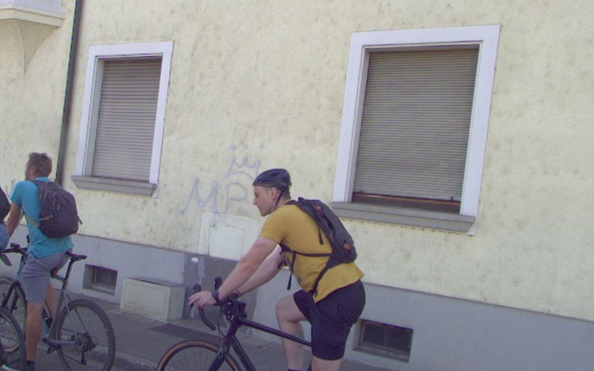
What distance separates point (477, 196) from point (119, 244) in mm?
4594

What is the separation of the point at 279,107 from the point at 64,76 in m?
3.70

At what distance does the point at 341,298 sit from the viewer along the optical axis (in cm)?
358

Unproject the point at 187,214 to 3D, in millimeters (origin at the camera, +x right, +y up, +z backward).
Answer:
(-1454, -374, -7731)

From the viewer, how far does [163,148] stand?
7939mm

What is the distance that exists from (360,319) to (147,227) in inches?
196

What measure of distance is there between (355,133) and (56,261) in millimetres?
3722

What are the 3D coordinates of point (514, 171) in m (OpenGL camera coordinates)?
(2.12, 0.13, -6.42)

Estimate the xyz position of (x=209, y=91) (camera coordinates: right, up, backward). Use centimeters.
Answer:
(-115, 119, -772)

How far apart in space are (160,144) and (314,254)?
4.89 meters

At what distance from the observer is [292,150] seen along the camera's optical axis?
726cm

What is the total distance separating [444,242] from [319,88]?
2223mm

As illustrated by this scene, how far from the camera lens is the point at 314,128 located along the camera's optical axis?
284 inches

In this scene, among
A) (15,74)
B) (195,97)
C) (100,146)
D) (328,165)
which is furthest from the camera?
(15,74)

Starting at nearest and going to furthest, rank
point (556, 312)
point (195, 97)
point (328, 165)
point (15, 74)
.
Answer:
point (556, 312), point (328, 165), point (195, 97), point (15, 74)

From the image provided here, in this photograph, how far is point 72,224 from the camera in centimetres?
472

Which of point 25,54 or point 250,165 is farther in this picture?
point 25,54

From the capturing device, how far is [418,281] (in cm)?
665

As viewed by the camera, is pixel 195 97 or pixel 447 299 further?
pixel 195 97

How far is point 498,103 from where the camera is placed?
654 cm

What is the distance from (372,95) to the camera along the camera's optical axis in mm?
7162

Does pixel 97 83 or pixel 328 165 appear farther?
pixel 97 83

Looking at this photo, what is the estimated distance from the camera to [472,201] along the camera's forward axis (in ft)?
21.3
